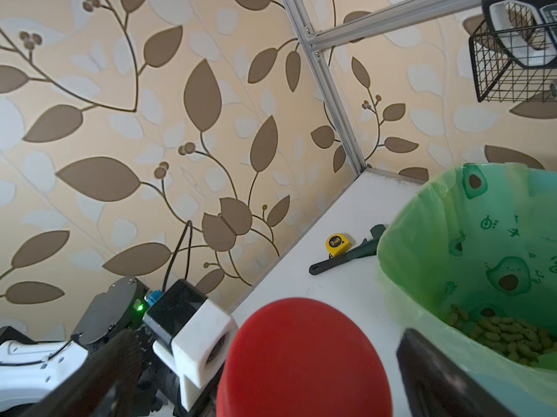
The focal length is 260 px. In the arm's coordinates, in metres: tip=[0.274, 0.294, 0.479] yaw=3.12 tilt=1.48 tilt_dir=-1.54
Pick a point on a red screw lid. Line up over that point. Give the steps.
Red screw lid: at (305, 368)
Spot straight below the gripper: (287, 366)
Gap right in the picture ≈ 0.006 m
Gap up in the picture ≈ -0.001 m
Picture right, in the arm's axes = (cos(yaw), sin(yaw)) = (cos(3.12), sin(3.12)) = (-1.000, 0.022)
Picture up, in the arm's axes = (-sin(yaw), cos(yaw)) = (-0.022, -1.000)
Move = gap right · picture right + gap up · picture up = 0.006 · (-1.000, 0.022) + (-0.001) · (-0.022, -1.000) = (-0.006, 0.001) m
Target = tip + move = (0.274, 0.294) + (-0.006, 0.001) = (0.268, 0.295) m
Length of the move = √((-0.006)² + 0.001²) = 0.006 m
Lined up already (within 0.02 m)? 0.006 < 0.02, so yes
